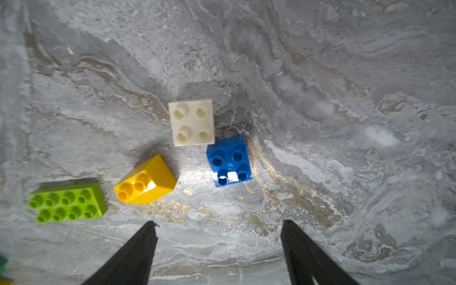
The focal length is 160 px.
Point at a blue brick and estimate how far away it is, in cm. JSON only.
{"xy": [229, 160], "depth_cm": 12.6}
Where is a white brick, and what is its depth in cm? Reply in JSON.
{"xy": [191, 122], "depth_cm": 11.8}
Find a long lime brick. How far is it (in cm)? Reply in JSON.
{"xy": [68, 200], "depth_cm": 15.4}
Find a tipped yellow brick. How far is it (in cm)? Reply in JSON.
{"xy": [145, 182], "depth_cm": 12.3}
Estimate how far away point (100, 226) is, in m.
0.175
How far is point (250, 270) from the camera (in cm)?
18.8
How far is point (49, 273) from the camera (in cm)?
19.6
